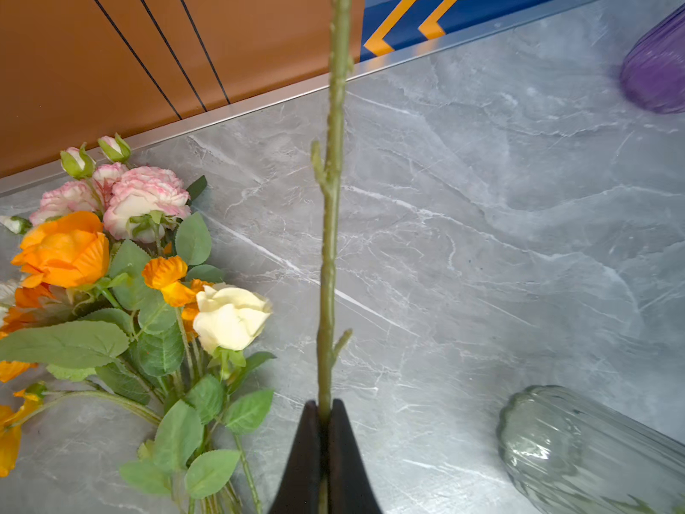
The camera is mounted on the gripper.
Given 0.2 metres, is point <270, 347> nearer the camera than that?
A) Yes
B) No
B
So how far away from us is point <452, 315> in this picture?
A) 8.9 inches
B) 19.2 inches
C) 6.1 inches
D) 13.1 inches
D
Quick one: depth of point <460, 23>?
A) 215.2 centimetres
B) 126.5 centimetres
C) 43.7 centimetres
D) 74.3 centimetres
C
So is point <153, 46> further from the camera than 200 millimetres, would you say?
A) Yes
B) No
A
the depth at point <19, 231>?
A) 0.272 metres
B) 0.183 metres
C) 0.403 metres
A
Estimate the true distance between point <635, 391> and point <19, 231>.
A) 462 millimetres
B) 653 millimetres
B
